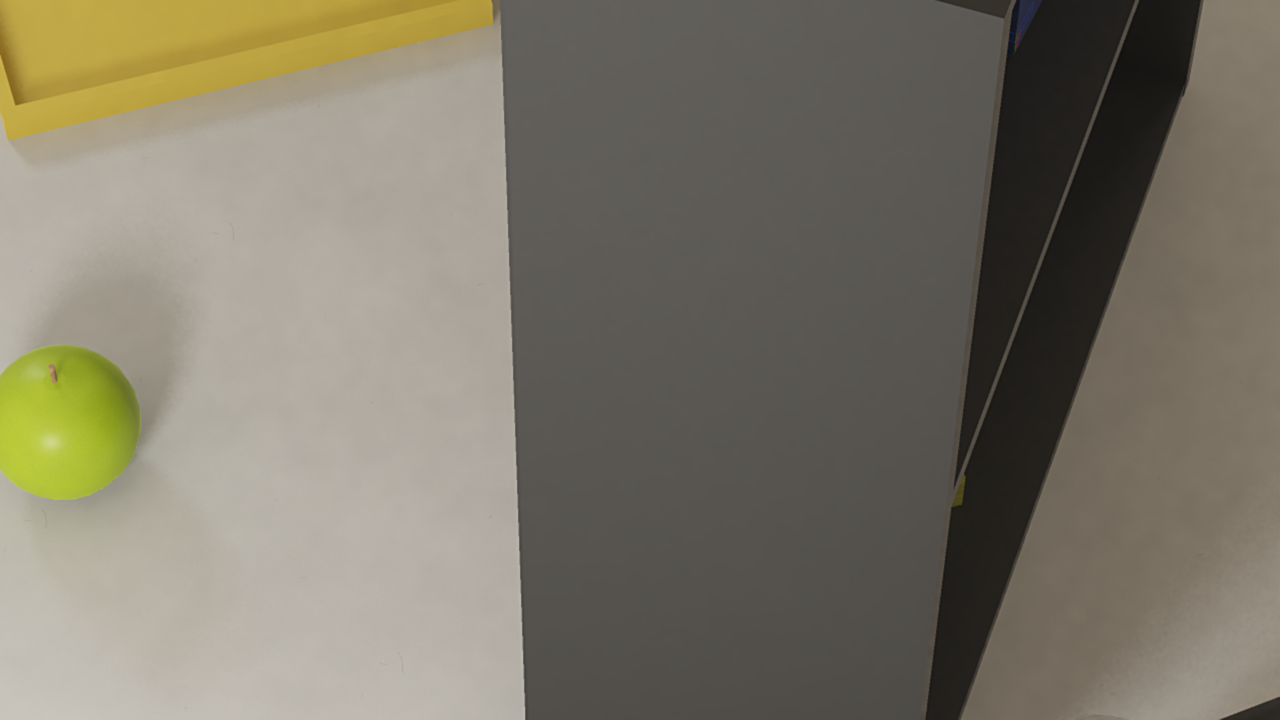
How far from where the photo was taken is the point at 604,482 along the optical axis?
4.674ft

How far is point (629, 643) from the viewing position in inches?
59.30

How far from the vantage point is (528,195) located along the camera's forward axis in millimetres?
1305

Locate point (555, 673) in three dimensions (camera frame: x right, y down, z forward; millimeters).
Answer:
(-32, 119, 1543)

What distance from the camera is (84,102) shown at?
71.05 inches

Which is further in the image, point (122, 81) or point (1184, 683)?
point (122, 81)

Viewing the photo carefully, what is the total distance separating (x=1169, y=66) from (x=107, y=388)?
50.0 cm

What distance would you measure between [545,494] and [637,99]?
0.238m

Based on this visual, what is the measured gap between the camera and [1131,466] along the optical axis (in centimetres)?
171.0

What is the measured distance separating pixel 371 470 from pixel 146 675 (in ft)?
0.438

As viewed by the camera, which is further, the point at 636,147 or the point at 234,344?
the point at 234,344

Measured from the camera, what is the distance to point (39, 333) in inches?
68.79

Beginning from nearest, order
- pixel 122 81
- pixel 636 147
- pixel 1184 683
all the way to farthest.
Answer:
pixel 636 147, pixel 1184 683, pixel 122 81

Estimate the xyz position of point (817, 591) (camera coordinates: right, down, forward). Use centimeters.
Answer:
(6.3, 8.2, 143.3)

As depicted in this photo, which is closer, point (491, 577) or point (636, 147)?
point (636, 147)

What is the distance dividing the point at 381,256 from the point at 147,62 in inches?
6.03

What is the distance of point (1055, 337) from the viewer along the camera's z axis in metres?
1.737

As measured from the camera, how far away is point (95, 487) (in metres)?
1.674

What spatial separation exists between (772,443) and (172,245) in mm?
483

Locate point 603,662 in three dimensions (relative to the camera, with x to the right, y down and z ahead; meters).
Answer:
(-0.014, 0.114, 1.524)

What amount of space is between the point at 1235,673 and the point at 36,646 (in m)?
0.489

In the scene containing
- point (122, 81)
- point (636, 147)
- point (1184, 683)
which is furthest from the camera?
point (122, 81)

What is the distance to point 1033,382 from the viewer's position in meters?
1.723
